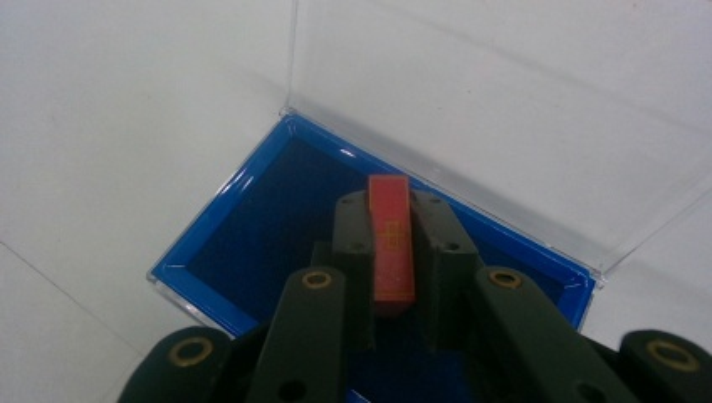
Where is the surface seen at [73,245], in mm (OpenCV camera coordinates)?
(-116, 19, 149)

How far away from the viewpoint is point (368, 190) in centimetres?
10.4

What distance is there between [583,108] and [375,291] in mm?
151

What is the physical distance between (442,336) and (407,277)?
0.017 meters

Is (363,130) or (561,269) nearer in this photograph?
(561,269)

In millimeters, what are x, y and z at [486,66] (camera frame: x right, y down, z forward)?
(66, -68, 185)

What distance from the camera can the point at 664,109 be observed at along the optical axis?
0.173 m

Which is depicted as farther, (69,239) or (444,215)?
(69,239)

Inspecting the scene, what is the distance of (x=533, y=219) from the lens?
0.151m

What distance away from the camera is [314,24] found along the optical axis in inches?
7.83

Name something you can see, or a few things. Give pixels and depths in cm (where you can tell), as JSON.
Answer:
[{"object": "shallow blue box", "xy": [252, 219], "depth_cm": 13.7}, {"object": "clear hinged lid", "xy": [504, 109]}]

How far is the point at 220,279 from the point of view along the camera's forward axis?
5.01 inches

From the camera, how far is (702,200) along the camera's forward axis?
0.507 ft

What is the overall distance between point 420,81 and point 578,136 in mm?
78

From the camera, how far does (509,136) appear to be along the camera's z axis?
16.8cm

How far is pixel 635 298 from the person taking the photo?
138 millimetres

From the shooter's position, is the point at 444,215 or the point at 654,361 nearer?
the point at 654,361

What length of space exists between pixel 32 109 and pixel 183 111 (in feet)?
0.246
